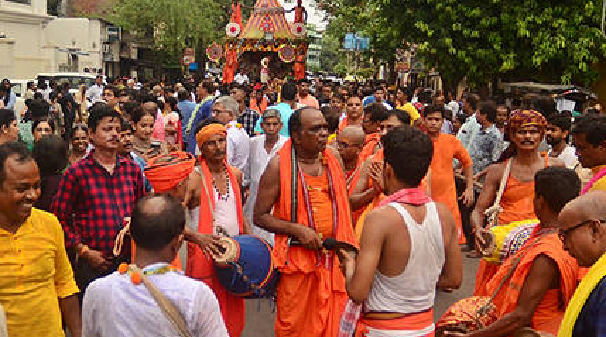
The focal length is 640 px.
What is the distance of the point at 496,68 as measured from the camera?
16.3 meters

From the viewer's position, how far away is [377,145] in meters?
6.08

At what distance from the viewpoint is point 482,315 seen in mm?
3176

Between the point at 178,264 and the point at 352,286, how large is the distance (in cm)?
86

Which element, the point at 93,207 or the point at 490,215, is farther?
the point at 490,215

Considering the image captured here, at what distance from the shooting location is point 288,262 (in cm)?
422

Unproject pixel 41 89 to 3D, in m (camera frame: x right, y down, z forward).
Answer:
(-7.02, -2.13, 16.66)

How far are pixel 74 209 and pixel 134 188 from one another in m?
0.41

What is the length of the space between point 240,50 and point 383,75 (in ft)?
77.3

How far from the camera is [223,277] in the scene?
3.82 metres

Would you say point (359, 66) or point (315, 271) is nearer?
point (315, 271)

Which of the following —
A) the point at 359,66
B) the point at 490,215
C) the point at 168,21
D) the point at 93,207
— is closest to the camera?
the point at 93,207

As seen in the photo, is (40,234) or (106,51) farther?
(106,51)

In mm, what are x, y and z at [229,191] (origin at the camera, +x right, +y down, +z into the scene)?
(-523, 159, 4492)

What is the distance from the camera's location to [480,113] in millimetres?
8333

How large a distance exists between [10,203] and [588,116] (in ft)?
12.0

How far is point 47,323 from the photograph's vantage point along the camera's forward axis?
2884 millimetres

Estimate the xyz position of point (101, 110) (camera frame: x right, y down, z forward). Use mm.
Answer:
(-1334, -382, 4125)

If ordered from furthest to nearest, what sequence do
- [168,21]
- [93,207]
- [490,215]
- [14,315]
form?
[168,21]
[490,215]
[93,207]
[14,315]

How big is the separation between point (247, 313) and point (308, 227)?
7.48 feet

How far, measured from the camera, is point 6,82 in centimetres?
1286

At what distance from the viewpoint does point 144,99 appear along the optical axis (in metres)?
9.66

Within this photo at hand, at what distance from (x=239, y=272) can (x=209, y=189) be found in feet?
2.65
